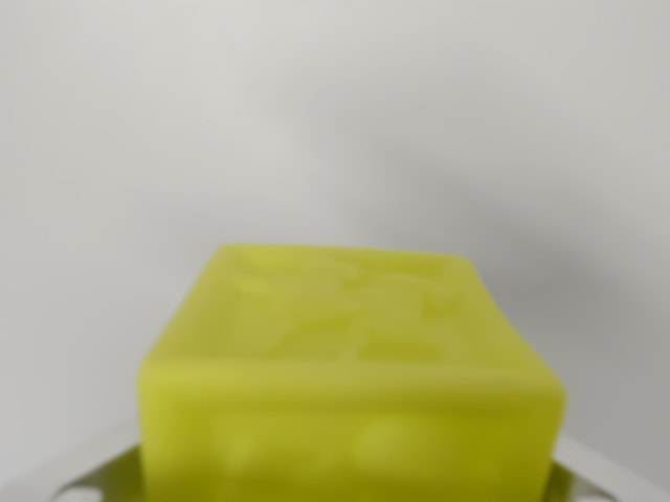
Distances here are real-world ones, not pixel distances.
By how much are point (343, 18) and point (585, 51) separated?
0.112 metres

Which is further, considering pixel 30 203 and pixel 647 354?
pixel 647 354

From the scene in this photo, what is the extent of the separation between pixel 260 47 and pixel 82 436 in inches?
9.20

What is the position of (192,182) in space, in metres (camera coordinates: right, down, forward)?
(-0.074, -0.035, 0.261)

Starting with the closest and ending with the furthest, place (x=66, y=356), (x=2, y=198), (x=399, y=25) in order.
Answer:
(x=399, y=25)
(x=2, y=198)
(x=66, y=356)

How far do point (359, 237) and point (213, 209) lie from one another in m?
0.075

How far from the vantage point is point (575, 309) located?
28.1cm

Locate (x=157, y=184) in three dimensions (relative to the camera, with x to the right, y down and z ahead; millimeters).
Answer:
(-91, -33, 261)

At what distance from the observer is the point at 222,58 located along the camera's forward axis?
24.4 cm

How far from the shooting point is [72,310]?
0.279 meters

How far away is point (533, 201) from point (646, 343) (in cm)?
10.3

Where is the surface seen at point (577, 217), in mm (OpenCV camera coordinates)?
(117, -18, 267)

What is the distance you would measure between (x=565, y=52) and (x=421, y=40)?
6.7 cm

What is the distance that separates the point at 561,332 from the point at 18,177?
28.6 cm

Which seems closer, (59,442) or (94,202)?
(94,202)

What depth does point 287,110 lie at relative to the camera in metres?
0.251

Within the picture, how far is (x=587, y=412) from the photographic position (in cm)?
29.9

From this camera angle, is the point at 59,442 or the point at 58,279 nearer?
the point at 58,279

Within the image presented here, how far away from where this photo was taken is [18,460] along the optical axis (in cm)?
30.6

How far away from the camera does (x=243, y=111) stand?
25.1cm

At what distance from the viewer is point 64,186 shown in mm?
260

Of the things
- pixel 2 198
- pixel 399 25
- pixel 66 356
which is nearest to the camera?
pixel 399 25

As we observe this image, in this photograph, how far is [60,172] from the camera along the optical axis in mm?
258
